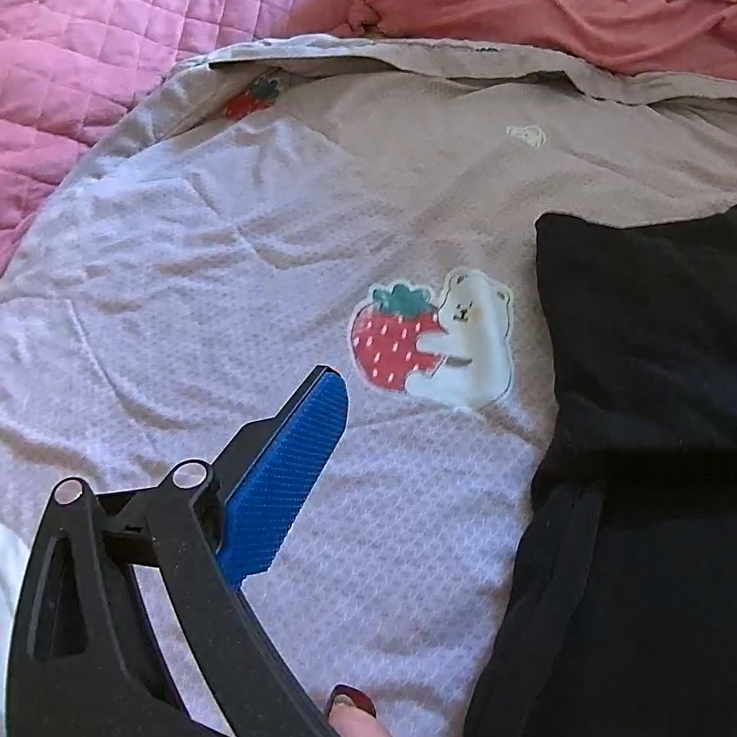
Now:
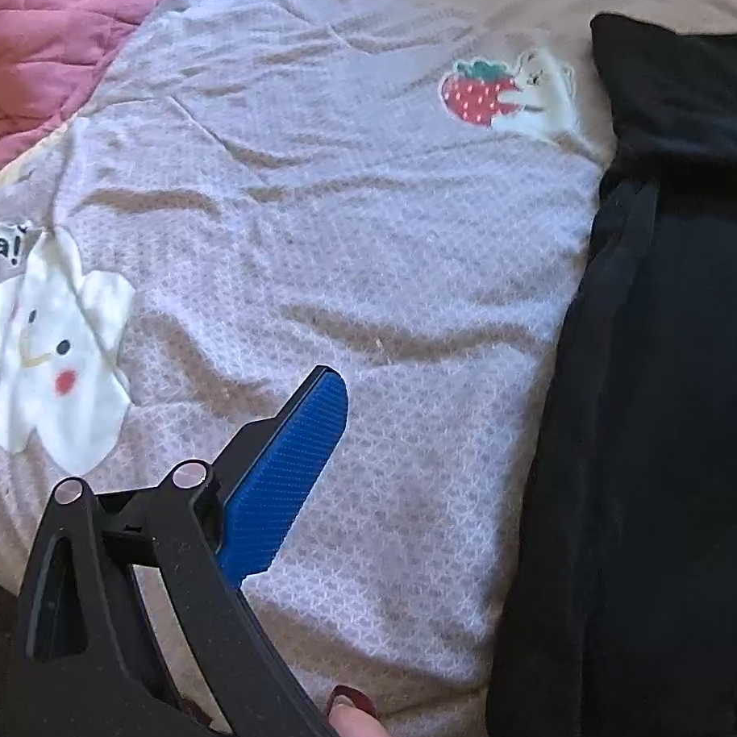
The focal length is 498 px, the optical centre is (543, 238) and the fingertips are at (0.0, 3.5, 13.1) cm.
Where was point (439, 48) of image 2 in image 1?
[354, 265]
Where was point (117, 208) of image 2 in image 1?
[13, 450]
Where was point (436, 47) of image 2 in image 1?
[351, 263]
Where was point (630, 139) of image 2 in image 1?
[571, 420]
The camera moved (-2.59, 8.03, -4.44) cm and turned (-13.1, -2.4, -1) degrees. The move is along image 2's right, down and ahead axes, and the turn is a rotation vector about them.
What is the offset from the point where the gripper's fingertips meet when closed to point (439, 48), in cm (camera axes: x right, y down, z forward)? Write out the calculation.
Same point in image 1: (354, 265)
Lens distortion: too large to triangulate
Depth by eye ≈ 31.5 cm
Right of the camera ≈ -7.1 cm
Down from the camera ≈ -12.9 cm
Offset = (right, down, depth) − fingertips = (-7.1, -12.9, 31.5) − (0.0, 3.5, 13.1) = (-7.1, -16.4, 18.4) cm
Would closing now pinch that exact spot? no
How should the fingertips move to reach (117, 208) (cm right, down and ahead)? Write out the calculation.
Same point in image 1: (13, 450)
Lens distortion: too large to triangulate
Depth by eye ≈ 18.2 cm
Right of the camera ≈ -21.5 cm
Down from the camera ≈ -1.5 cm
Offset = (right, down, depth) − fingertips = (-21.5, -1.5, 18.2) − (0.0, 3.5, 13.1) = (-21.5, -5.0, 5.1) cm
Would closing now pinch that exact spot? no
